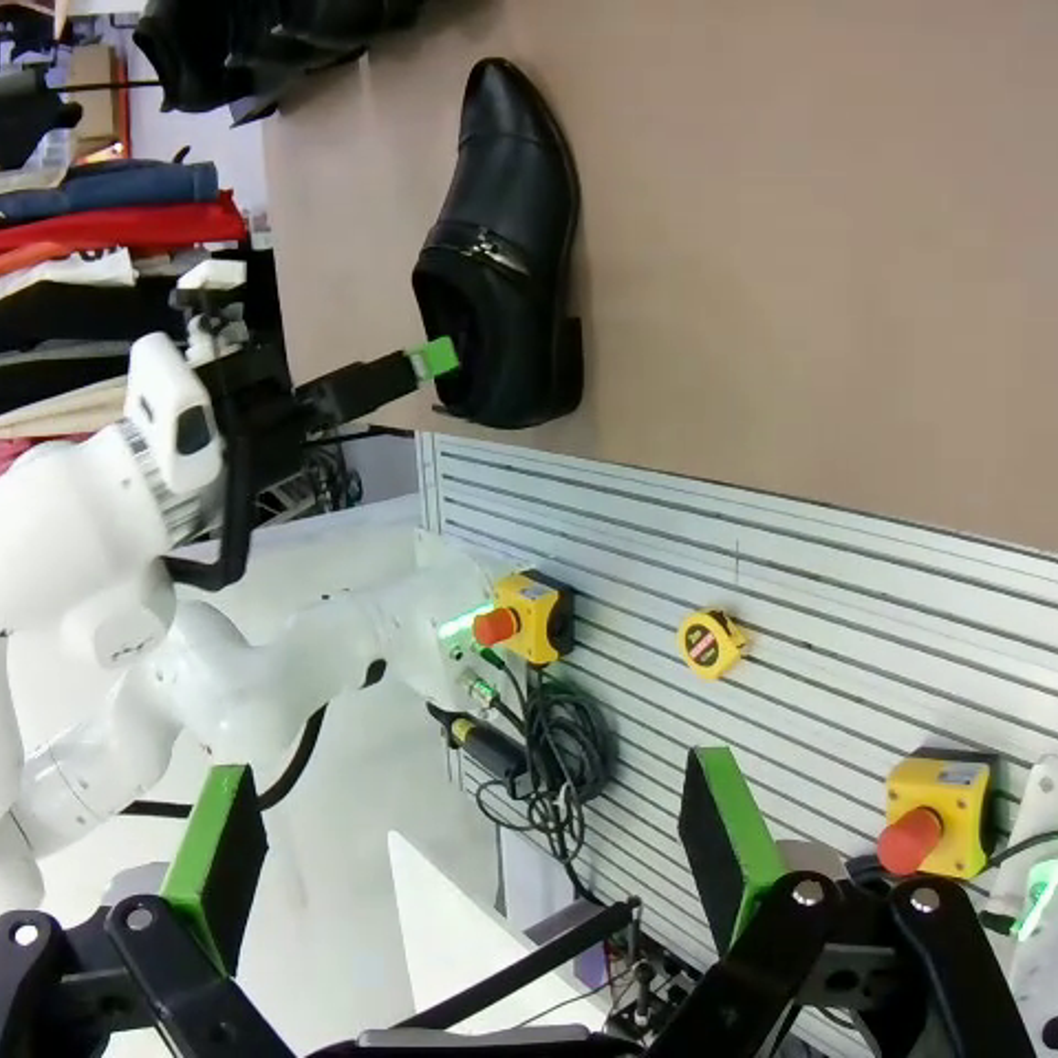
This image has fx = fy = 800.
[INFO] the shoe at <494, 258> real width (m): 0.101
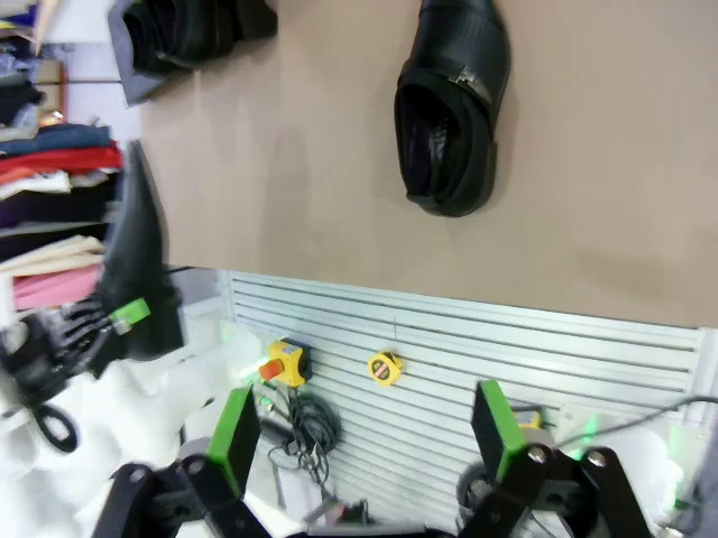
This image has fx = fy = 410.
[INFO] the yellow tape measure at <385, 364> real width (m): 0.058
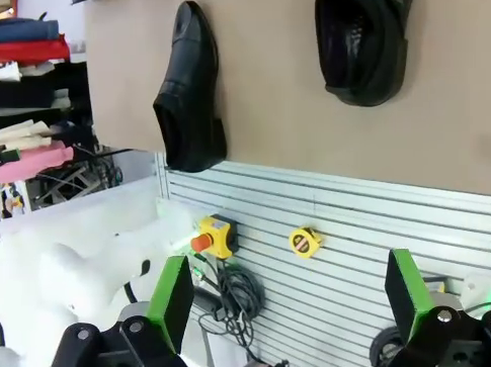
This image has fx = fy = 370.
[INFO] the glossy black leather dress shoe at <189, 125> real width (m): 0.086
